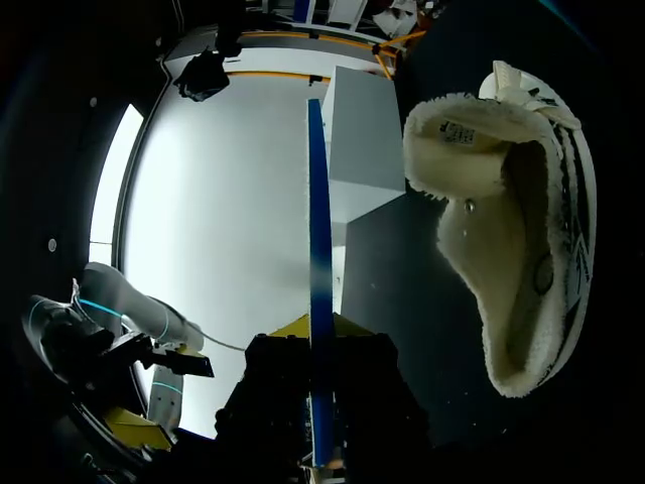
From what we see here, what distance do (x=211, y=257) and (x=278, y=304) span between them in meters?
0.603

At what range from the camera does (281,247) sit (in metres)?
1.493

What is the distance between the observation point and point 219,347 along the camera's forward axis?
1.345m

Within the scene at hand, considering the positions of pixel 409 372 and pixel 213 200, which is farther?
pixel 213 200

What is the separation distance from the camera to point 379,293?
1.398 feet

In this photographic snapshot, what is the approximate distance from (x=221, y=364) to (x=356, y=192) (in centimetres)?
167.6

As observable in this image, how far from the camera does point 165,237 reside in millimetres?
1356

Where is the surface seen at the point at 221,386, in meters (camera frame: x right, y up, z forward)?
(-0.853, -1.220, 1.307)

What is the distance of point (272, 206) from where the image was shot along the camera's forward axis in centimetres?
150.3

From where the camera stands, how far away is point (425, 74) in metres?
0.255

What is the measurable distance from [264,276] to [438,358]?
4.498 feet

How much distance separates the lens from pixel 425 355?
24.3 cm

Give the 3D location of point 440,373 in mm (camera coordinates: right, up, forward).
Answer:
(151, -172, 203)

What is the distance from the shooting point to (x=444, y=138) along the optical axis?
0.094m

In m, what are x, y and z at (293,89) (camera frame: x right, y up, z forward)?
(-0.279, 1.407, 1.610)

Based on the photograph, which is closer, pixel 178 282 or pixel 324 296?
pixel 324 296

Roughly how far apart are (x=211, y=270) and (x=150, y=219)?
742mm

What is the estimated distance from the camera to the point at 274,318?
1446 mm

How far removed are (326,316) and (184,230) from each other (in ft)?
5.541

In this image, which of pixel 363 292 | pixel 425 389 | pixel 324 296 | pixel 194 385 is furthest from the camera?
pixel 194 385

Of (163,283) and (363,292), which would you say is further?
(163,283)

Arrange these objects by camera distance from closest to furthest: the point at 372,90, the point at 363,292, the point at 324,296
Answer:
the point at 324,296
the point at 372,90
the point at 363,292

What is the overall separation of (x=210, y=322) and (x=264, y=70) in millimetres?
2425
